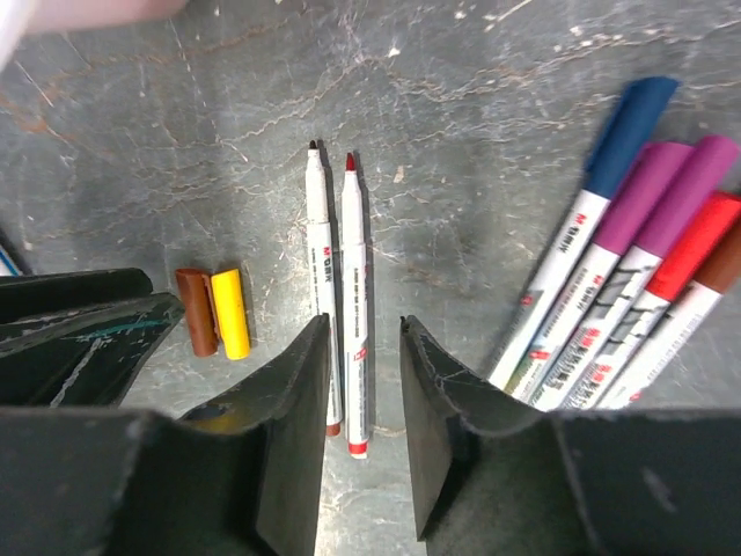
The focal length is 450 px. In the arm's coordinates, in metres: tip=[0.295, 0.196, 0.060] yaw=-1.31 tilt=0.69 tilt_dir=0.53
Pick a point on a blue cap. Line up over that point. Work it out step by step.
Blue cap: at (633, 121)
Spot straight below the gripper: (388, 294)
Error right in the picture ≈ 0.084 m
Error up in the picture ≈ 0.068 m
Picture right, in the arm's axes = (cos(yaw), sin(yaw)) = (cos(-1.31), sin(-1.31)) = (0.258, -0.966)
Picture up, in the arm's axes = (-sin(yaw), cos(yaw)) = (0.966, 0.258)
Move = error right × picture right + error up × picture up = 0.084 × (0.258, -0.966) + 0.068 × (0.966, 0.258) = (0.087, -0.064) m
New position = tip + move = (0.295, 0.196) + (0.087, -0.064) = (0.382, 0.132) m
Distance to move = √(0.087² + (-0.064)²) = 0.108 m
Already lined up (within 0.02 m)? 0.108 ≥ 0.02, so no
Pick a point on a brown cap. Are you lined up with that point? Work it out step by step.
Brown cap: at (193, 283)
Spot straight below the gripper: (388, 294)
Error right in the picture ≈ -0.086 m
Error up in the picture ≈ 0.002 m
Picture right, in the arm's axes = (cos(yaw), sin(yaw)) = (cos(-1.31), sin(-1.31)) = (0.258, -0.966)
Picture up, in the arm's axes = (-sin(yaw), cos(yaw)) = (0.966, 0.258)
Move = error right × picture right + error up × picture up = -0.086 × (0.258, -0.966) + 0.002 × (0.966, 0.258) = (-0.020, 0.084) m
New position = tip + move = (0.295, 0.196) + (-0.020, 0.084) = (0.275, 0.280) m
Distance to move = √((-0.020)² + 0.084²) = 0.086 m
Lined up (within 0.02 m)? 0.086 ≥ 0.02, so no
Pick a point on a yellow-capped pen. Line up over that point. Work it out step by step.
Yellow-capped pen: at (225, 283)
Spot straight below the gripper: (388, 294)
Error right in the picture ≈ -0.071 m
Error up in the picture ≈ 0.003 m
Picture right, in the arm's axes = (cos(yaw), sin(yaw)) = (cos(-1.31), sin(-1.31)) = (0.258, -0.966)
Picture up, in the arm's axes = (-sin(yaw), cos(yaw)) = (0.966, 0.258)
Move = error right × picture right + error up × picture up = -0.071 × (0.258, -0.966) + 0.003 × (0.966, 0.258) = (-0.015, 0.069) m
New position = tip + move = (0.295, 0.196) + (-0.015, 0.069) = (0.280, 0.265) m
Distance to move = √((-0.015)² + 0.069²) = 0.071 m
Already lined up (within 0.02 m)? 0.071 ≥ 0.02, so no
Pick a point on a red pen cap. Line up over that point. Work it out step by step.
Red pen cap: at (719, 213)
Spot straight below the gripper: (388, 294)
Error right in the picture ≈ 0.115 m
Error up in the picture ≈ 0.038 m
Picture right, in the arm's axes = (cos(yaw), sin(yaw)) = (cos(-1.31), sin(-1.31)) = (0.258, -0.966)
Picture up, in the arm's axes = (-sin(yaw), cos(yaw)) = (0.966, 0.258)
Move = error right × picture right + error up × picture up = 0.115 × (0.258, -0.966) + 0.038 × (0.966, 0.258) = (0.066, -0.101) m
New position = tip + move = (0.295, 0.196) + (0.066, -0.101) = (0.361, 0.095) m
Distance to move = √(0.066² + (-0.101)²) = 0.121 m
Already lined up (within 0.02 m)? 0.121 ≥ 0.02, so no
